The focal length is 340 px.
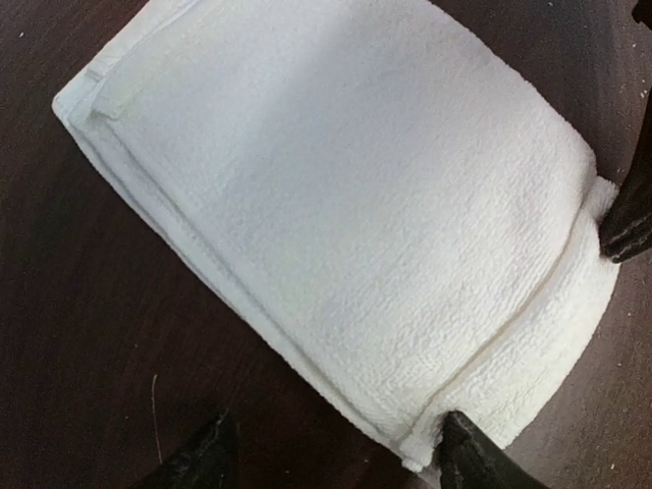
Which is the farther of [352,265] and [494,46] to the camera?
[494,46]

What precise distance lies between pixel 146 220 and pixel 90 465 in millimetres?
98

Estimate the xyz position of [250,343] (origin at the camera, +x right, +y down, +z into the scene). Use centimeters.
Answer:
(-2.7, 2.8, 10.3)

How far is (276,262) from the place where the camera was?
100 millimetres

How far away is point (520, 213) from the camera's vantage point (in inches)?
3.93

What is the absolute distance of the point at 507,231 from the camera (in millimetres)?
99

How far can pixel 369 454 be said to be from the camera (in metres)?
0.099

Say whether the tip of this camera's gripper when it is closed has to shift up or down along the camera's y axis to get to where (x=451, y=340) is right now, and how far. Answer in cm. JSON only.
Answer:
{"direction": "up", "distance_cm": 2.8}

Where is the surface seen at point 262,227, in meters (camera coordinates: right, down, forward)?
(-0.022, -0.008, 0.102)

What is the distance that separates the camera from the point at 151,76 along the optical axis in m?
0.109

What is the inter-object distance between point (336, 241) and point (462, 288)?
0.131 feet

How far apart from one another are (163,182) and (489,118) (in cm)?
11.4

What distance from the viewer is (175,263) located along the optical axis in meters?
0.106

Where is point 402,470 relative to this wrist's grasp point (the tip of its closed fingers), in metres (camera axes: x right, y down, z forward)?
(0.022, 0.019, 0.005)

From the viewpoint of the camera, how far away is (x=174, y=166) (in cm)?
10.4

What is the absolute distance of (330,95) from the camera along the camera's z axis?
0.108 m

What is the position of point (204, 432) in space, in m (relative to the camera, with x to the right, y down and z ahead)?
(-0.034, 0.046, 0.077)

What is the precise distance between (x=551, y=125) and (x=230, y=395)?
14.8 centimetres

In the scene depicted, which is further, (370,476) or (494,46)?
(494,46)

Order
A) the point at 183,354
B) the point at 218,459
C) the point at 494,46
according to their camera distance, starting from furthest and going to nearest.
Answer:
the point at 494,46
the point at 183,354
the point at 218,459

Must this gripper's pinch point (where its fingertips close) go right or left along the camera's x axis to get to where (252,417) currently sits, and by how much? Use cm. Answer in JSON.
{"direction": "left", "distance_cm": 2.8}

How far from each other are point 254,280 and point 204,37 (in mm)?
99

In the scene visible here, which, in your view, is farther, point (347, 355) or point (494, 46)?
point (494, 46)

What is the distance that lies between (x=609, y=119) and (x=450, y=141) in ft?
0.350

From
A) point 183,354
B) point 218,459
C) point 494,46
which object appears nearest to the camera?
point 218,459

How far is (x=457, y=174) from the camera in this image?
102 mm

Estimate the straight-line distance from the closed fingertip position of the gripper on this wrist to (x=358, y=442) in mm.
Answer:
12
